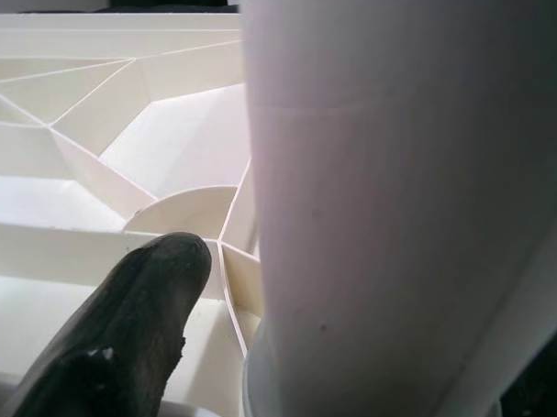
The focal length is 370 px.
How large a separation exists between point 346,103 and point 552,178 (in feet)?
0.130

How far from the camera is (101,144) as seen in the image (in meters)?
0.231

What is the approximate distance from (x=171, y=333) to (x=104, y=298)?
0.54 inches

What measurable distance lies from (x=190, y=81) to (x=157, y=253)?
23.2 centimetres

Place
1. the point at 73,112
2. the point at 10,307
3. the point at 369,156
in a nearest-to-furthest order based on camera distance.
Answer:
the point at 369,156 < the point at 10,307 < the point at 73,112

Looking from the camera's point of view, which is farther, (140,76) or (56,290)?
(140,76)

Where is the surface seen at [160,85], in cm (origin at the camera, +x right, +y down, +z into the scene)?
(-8.8, -9.2, 27.6)

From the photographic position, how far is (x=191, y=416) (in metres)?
0.076

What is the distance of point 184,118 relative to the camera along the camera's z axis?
0.254m

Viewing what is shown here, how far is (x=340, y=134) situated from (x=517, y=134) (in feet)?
0.121

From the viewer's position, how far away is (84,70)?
0.258 metres

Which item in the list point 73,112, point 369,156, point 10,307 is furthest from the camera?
point 73,112

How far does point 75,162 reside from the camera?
19.0cm

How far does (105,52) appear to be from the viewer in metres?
0.304

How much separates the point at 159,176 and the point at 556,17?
0.183 m

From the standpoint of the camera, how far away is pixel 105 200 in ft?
0.587

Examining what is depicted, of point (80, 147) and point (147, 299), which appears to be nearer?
point (147, 299)

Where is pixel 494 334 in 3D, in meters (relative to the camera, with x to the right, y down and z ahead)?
(0.035, 0.021, 0.060)

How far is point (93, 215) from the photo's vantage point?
17.2 centimetres

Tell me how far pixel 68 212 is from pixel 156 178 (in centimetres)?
4.4

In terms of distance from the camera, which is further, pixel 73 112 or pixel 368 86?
pixel 73 112

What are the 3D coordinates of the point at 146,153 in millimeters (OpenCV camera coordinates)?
(-78, -33, 221)

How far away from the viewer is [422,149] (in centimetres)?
4.4
